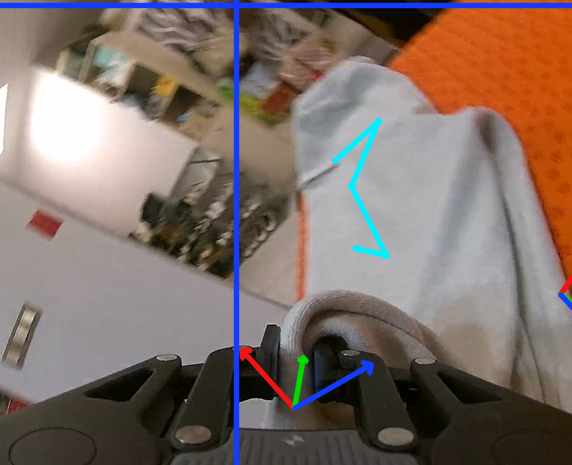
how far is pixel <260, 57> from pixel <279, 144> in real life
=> around 0.72 metres
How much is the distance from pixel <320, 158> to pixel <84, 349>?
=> around 1.27 metres
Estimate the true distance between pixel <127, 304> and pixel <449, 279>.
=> around 1.51 metres
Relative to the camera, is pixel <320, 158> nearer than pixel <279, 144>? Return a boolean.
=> true
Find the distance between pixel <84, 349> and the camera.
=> around 1.21 metres
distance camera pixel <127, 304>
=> around 1.44 metres
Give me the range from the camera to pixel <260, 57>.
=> around 2.44 metres
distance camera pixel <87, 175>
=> around 2.96 metres
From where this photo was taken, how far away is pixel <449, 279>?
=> around 0.23 metres
